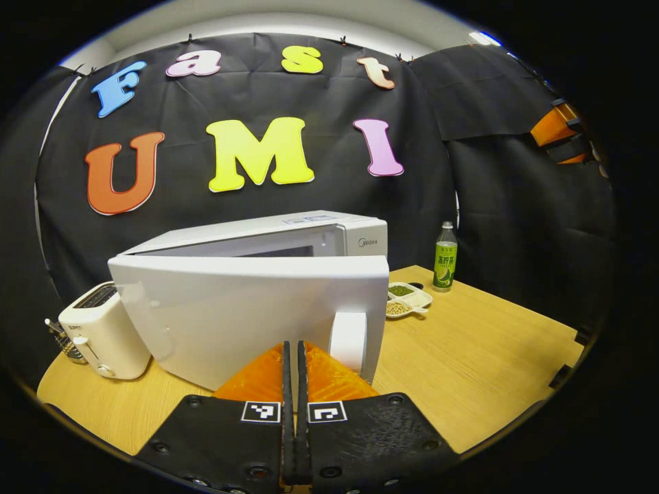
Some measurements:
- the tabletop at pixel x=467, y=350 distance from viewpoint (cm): 29.3
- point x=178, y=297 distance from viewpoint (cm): 15.2
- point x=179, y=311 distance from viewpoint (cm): 15.8
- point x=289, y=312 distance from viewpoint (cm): 14.5
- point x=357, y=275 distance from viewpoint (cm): 13.4
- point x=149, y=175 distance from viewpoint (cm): 46.6
